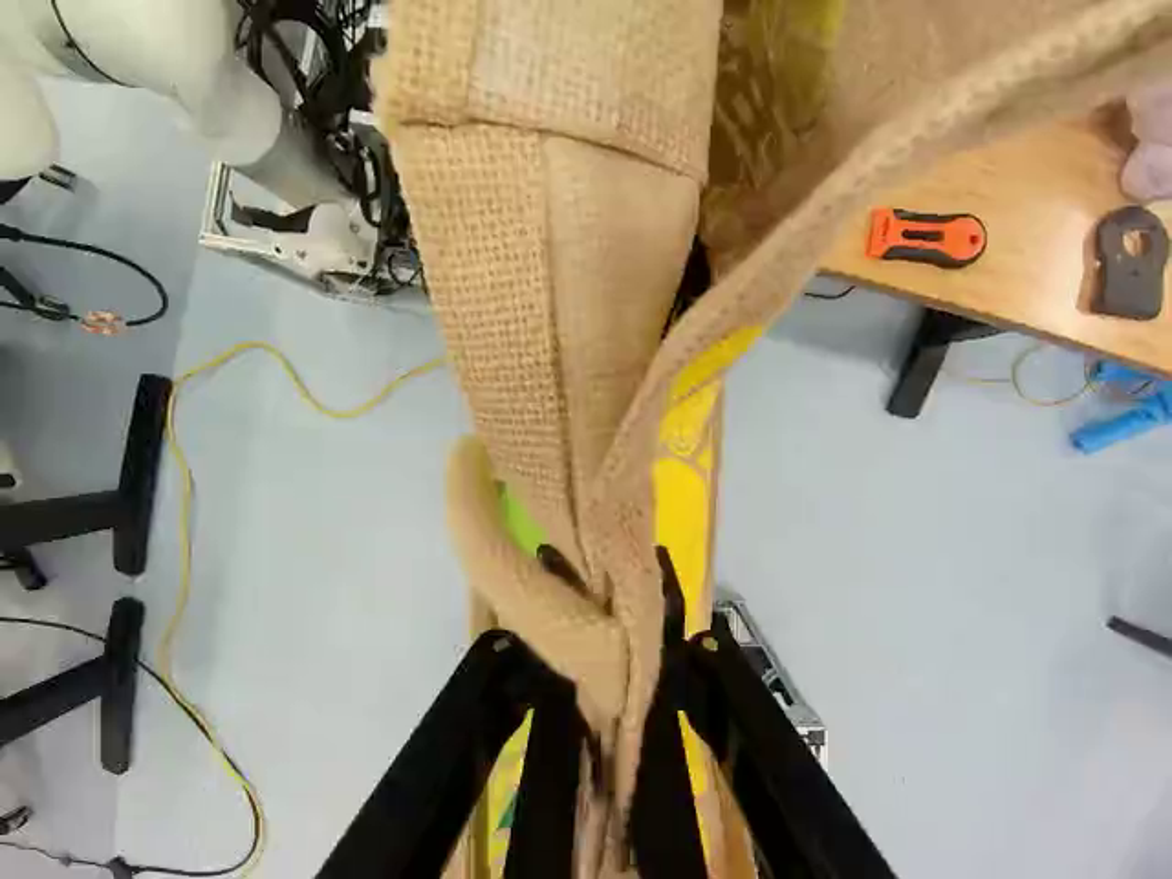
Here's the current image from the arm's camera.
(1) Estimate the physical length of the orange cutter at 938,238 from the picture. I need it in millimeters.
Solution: About 107 mm.
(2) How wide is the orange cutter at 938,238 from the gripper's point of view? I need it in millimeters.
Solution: About 46 mm.
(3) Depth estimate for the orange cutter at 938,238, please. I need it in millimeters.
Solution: About 419 mm.
